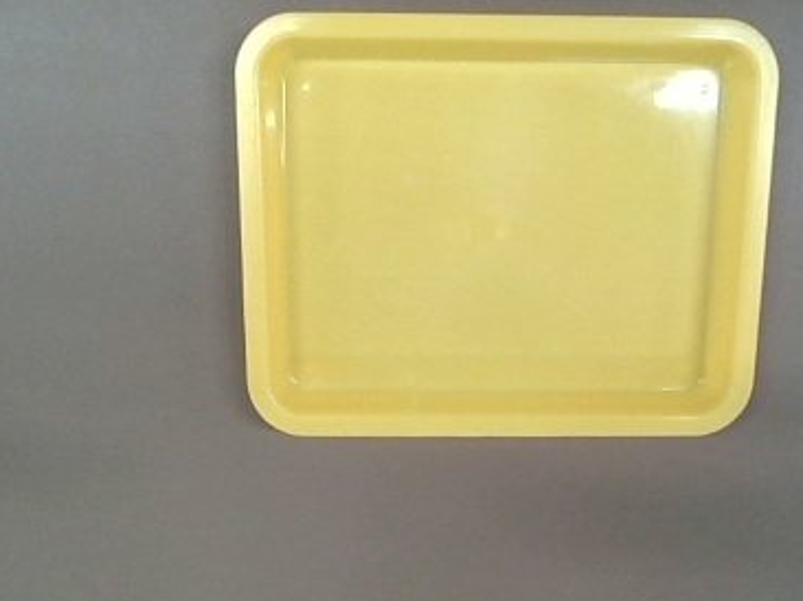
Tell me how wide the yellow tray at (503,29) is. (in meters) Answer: 0.333 meters
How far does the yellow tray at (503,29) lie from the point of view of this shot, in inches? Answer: 20.0 inches
